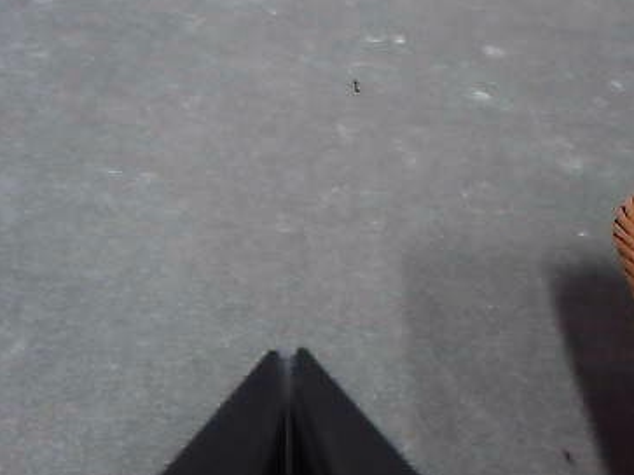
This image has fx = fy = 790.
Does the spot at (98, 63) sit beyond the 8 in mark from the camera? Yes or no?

Yes.

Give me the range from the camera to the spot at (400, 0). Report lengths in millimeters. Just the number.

621

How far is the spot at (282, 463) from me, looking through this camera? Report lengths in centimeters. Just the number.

10.7

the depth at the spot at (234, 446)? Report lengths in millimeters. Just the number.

96

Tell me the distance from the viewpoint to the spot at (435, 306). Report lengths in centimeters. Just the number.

33.2

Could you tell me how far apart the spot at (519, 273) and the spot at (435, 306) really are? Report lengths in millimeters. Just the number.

50

